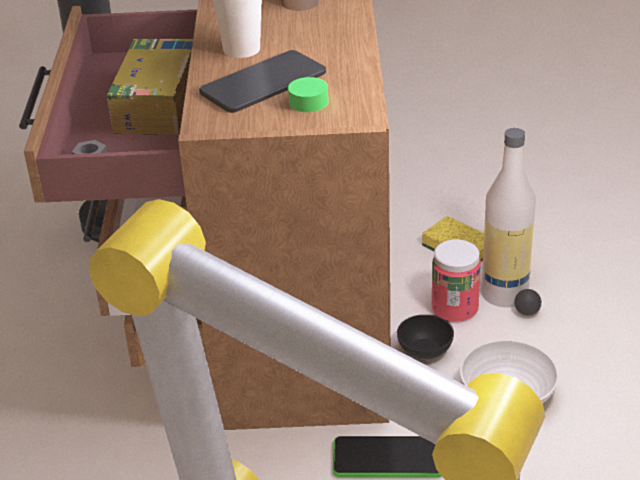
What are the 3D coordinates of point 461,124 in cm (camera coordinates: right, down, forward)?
(28.0, -22.8, 238.9)

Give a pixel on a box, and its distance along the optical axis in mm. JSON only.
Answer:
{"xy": [151, 87], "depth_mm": 1619}

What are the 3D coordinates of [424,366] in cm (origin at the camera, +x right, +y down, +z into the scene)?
(10.3, 12.4, 118.9)

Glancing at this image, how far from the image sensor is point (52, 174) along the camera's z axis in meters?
1.497

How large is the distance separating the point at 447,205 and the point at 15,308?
0.770 meters

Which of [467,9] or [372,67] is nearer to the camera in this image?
[372,67]

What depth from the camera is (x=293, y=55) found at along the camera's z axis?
1.595 metres

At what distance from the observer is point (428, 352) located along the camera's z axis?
70.76 inches

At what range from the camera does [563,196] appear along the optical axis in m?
2.172

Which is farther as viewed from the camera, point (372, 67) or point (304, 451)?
point (304, 451)

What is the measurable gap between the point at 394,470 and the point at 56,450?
0.480 meters

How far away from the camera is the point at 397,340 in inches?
73.75

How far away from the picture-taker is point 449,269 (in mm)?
1842

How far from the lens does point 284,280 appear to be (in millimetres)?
1573

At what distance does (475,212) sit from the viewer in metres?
2.143

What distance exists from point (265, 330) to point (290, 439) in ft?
1.825

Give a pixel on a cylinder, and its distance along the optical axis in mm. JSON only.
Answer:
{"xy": [308, 94], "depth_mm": 1480}

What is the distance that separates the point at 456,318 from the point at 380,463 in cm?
32.7

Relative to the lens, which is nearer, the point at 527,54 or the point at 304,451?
the point at 304,451
